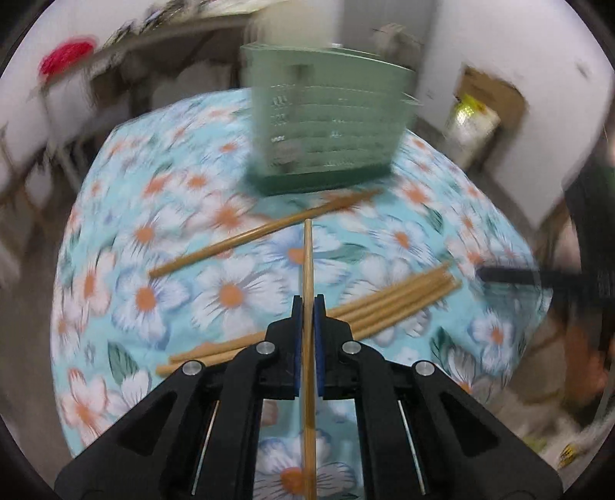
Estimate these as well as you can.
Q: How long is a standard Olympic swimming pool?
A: An Olympic swimming pool is 50 meters long.
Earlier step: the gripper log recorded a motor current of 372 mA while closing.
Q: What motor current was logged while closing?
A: 372 mA
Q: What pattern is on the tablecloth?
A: White and orange flowers
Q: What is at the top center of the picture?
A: It is a pale green container with slotted sides.
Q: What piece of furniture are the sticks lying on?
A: Table
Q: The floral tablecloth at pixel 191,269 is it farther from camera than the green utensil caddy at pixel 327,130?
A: No
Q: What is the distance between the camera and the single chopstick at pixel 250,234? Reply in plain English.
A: That's 19.3 centimetres.
